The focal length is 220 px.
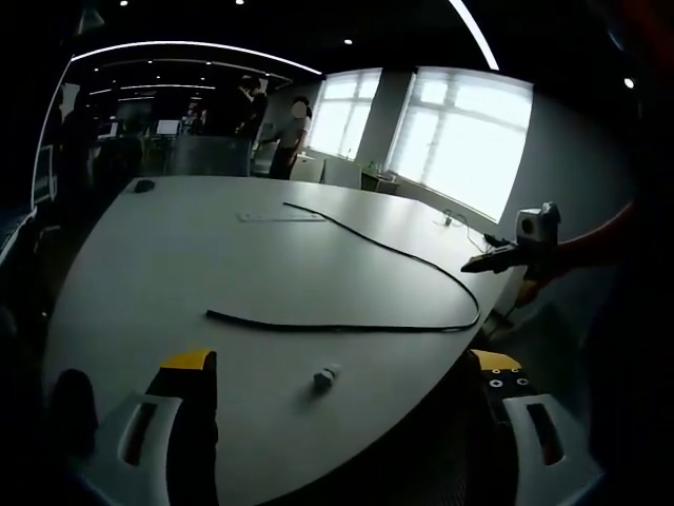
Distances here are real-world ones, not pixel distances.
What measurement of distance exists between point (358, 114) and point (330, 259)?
3.756 m

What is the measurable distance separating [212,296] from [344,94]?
456.0 cm

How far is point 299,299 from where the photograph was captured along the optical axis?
0.356 metres

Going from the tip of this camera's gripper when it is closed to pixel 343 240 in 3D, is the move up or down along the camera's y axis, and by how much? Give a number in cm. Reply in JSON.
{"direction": "up", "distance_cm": 10.0}

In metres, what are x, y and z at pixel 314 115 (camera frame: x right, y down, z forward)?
(-0.612, -3.188, 4.334)

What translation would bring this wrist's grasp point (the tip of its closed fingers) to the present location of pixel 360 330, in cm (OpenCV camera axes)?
(2.7, 5.8, 21.6)

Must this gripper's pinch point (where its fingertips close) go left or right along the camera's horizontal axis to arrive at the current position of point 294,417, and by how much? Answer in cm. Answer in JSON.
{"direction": "left", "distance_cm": 5.2}

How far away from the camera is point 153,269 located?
0.289 m

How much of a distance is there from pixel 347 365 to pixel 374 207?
1.023 m

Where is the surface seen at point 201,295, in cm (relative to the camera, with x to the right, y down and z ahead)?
(-21.3, 6.2, 28.9)

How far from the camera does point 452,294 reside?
1.713 ft

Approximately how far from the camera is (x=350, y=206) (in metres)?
1.035

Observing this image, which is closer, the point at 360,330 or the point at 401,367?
the point at 401,367

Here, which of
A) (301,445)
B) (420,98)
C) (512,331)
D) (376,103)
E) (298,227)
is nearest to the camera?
(301,445)

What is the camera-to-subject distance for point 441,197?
2360 millimetres

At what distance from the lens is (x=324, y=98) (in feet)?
13.167

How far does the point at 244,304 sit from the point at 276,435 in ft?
0.660

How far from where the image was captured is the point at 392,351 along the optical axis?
1.002 ft

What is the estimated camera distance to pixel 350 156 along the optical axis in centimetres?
358.4

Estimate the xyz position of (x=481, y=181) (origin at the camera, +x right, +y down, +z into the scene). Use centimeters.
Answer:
(153.2, -80.1, 198.2)

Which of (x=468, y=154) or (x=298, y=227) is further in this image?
(x=468, y=154)

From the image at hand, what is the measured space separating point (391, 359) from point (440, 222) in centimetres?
134.8

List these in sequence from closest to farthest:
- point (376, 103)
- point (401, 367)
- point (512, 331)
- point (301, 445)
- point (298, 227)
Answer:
point (301, 445) < point (401, 367) < point (512, 331) < point (298, 227) < point (376, 103)

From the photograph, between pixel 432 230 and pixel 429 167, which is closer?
pixel 432 230

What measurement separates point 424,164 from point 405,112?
35.42 inches

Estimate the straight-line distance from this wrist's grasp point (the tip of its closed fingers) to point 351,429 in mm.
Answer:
143

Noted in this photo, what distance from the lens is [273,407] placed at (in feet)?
0.605
